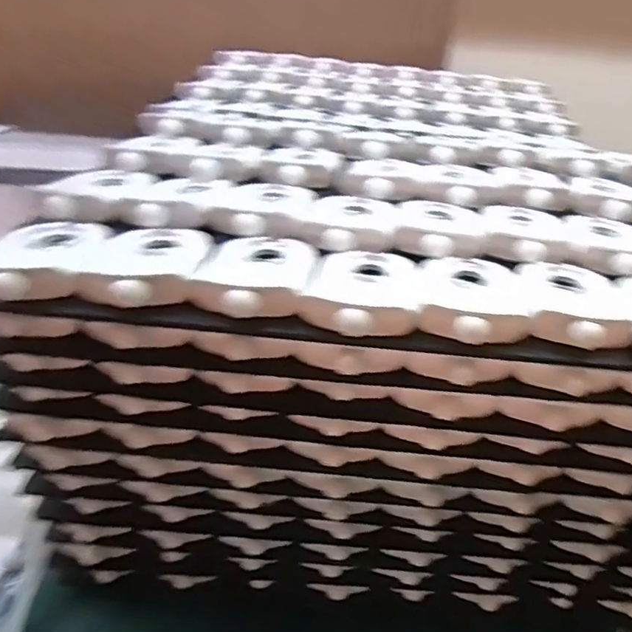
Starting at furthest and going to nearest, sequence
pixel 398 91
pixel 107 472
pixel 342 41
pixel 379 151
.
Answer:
pixel 342 41
pixel 398 91
pixel 379 151
pixel 107 472

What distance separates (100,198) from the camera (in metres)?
0.41

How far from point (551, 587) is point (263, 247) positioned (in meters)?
0.33

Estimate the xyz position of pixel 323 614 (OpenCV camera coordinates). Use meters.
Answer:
(0.009, 0.237, 0.460)

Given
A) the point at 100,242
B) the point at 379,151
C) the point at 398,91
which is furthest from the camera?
the point at 398,91

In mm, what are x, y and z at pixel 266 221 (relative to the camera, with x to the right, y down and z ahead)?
(-28, -59, 388)

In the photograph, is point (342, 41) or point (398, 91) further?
point (342, 41)

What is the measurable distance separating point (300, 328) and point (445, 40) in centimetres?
141.3

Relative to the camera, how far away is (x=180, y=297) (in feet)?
1.09

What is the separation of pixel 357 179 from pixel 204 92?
1.196ft

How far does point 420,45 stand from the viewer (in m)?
1.53

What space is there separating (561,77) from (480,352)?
57.37 inches

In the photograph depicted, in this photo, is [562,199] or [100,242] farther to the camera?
[562,199]

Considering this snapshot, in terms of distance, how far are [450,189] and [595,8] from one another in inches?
51.41

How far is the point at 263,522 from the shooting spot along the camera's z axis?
0.43m

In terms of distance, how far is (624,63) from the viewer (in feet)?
4.67

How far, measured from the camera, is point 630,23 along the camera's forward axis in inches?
54.46

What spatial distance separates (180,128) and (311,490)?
34.6cm

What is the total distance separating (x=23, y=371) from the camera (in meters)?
0.37

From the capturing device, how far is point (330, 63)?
892mm

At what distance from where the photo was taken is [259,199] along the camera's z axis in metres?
0.42

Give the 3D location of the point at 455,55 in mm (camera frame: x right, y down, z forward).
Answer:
(366, -660, 1507)
